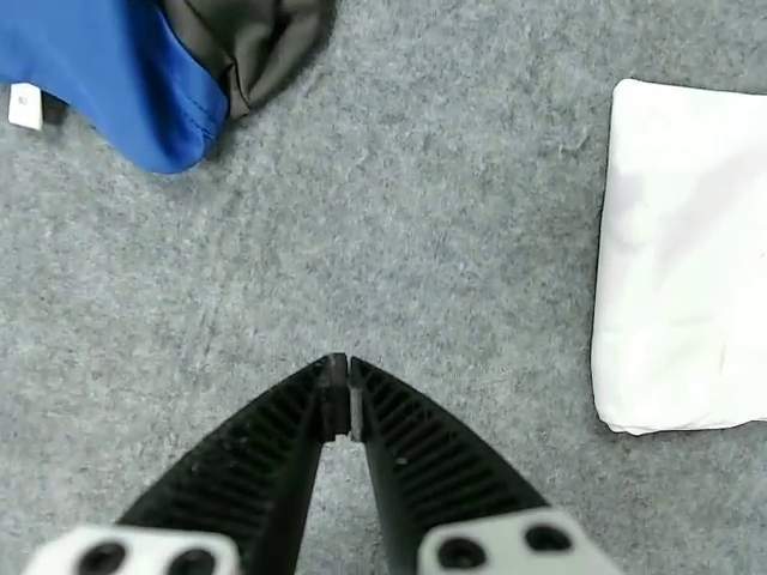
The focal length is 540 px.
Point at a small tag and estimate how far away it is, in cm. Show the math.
Position in the image: (25, 110)
Opposite edges: (25, 84), (25, 126)
Size in the image = 126 - 84 = 42 px
Real size ~ 1.6 cm
Depth = focal length * real size / size in the image = 540 * 1.6 / 42 = 20.6 cm
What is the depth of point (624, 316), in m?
0.25
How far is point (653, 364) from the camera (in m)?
0.25
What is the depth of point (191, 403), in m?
0.25
